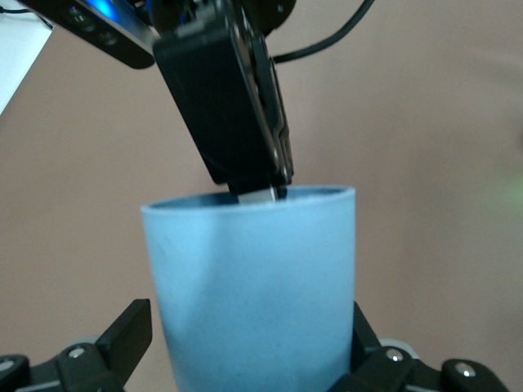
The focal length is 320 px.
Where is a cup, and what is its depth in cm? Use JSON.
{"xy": [253, 279], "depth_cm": 9.7}
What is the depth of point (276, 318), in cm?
10.2
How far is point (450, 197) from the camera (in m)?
0.547
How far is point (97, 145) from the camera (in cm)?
53.8
